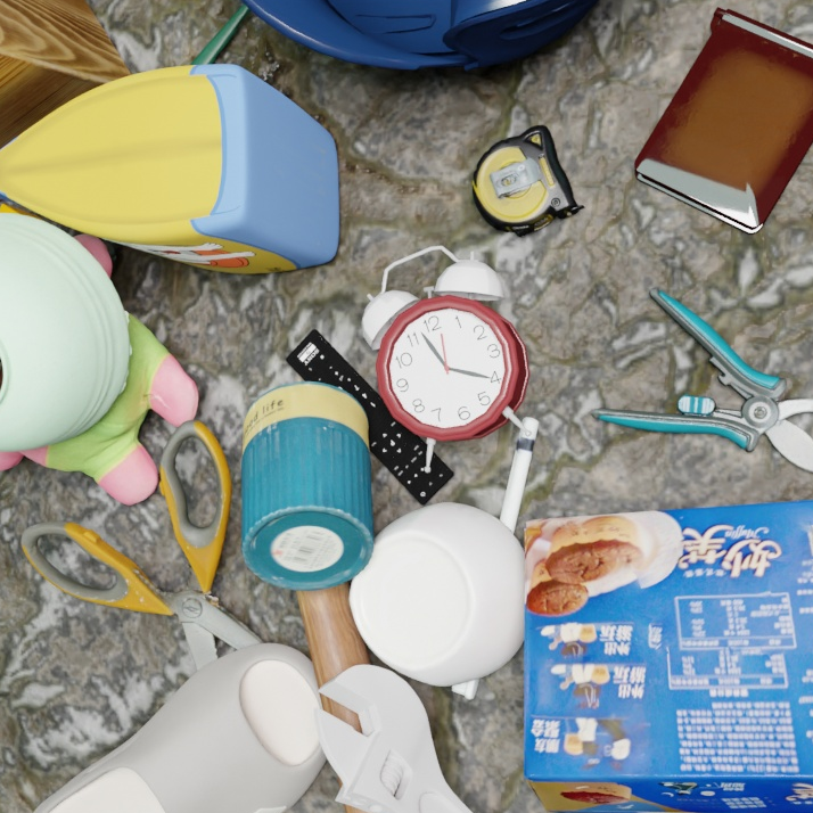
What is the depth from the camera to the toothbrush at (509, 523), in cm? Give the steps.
Opposite edges: (531, 416), (463, 696)
Actual span across the view ≈ 18.7 cm
Span in pixels = √((531 − 463)² + (696 − 416)²) = 288 px
Focal length ≈ 1040 px
Depth = focal length × actual span ÷ span in pixels = 1040 × 18.7 ÷ 288 = 67.5 cm
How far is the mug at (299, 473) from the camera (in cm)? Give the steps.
Opposite edges: (303, 381), (307, 590)
Actual span across the view ≈ 13.2 cm
Span in pixels = √((307 − 303)² + (590 − 381)²) = 209 px
Depth = focal length × actual span ÷ span in pixels = 1040 × 13.2 ÷ 209 = 65.7 cm
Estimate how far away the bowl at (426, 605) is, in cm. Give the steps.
Opposite edges: (439, 503), (439, 686)
Actual span across the view ≈ 11.4 cm
Span in pixels = 686 − 503 = 183 px
Depth = focal length × actual span ÷ span in pixels = 1040 × 11.4 ÷ 183 = 64.8 cm
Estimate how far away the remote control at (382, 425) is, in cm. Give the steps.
Opposite edges: (298, 344), (439, 490)
Actual span across the view ≈ 13.7 cm
Span in pixels = √((439 − 298)² + (490 − 344)²) = 203 px
Depth = focal length × actual span ÷ span in pixels = 1040 × 13.7 ÷ 203 = 70.2 cm
